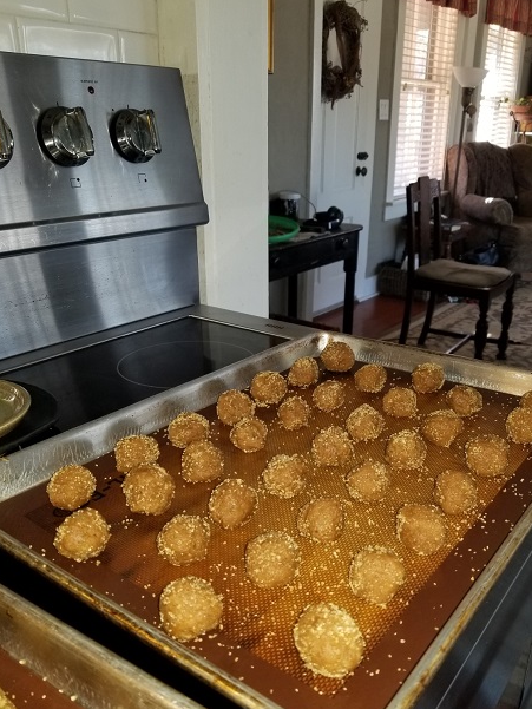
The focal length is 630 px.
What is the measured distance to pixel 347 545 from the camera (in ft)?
2.74

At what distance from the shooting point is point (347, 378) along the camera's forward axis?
4.37 ft

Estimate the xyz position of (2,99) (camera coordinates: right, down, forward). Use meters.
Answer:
(-0.47, -0.46, 1.16)

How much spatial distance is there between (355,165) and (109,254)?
334 cm

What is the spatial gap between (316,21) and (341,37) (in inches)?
11.4

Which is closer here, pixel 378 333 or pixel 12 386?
pixel 12 386

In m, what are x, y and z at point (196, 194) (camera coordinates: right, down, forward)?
(-0.17, -0.38, 1.52)

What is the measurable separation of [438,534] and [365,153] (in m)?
3.95

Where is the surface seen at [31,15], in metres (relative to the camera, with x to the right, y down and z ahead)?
(-0.45, -0.65, 1.25)

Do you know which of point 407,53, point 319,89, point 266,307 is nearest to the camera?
point 266,307

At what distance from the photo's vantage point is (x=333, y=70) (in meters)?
3.79

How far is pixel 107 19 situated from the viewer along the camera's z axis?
1380 millimetres

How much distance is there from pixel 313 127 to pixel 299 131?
0.10 metres

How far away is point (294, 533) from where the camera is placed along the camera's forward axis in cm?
86

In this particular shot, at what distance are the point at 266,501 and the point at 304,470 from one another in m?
0.10

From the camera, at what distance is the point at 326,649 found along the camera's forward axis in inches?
24.5

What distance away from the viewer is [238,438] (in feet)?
3.48

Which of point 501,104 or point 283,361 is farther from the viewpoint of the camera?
point 501,104

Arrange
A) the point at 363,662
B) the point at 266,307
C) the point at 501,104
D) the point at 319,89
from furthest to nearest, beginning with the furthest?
the point at 501,104, the point at 319,89, the point at 266,307, the point at 363,662

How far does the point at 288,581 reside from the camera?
759 mm

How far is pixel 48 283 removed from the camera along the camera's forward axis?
128cm

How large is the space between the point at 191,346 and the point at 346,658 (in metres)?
0.85
